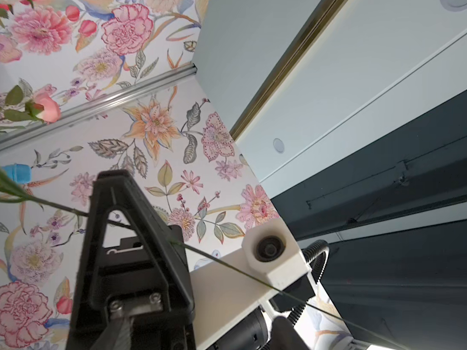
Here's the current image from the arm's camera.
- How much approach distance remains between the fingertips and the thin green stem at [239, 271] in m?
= 0.072
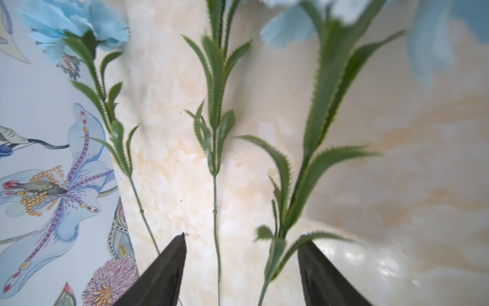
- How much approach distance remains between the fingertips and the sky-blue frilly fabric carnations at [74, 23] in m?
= 0.093
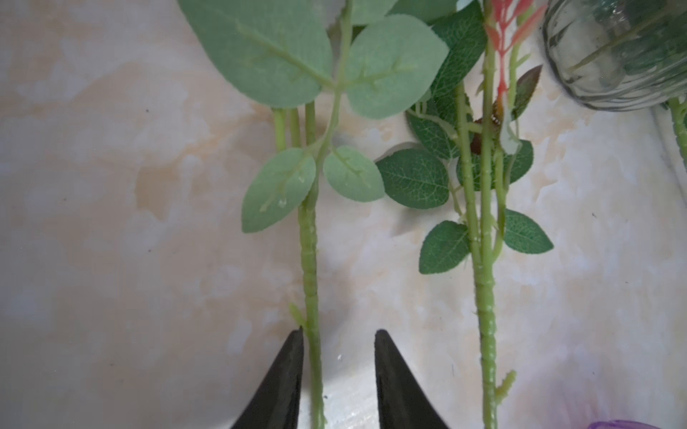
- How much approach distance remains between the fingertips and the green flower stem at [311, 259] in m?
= 0.022
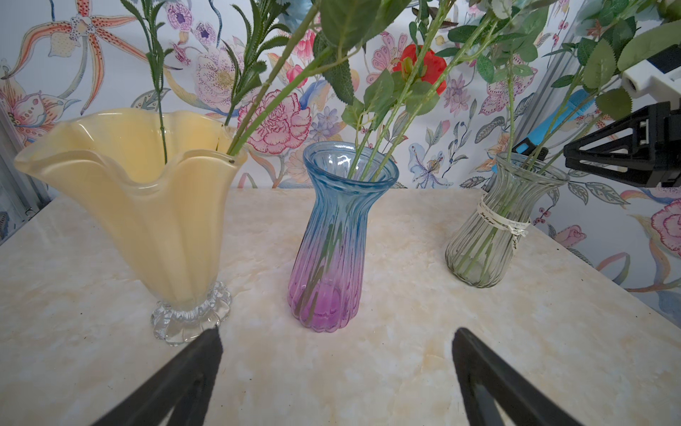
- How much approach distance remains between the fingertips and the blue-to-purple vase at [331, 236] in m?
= 0.156
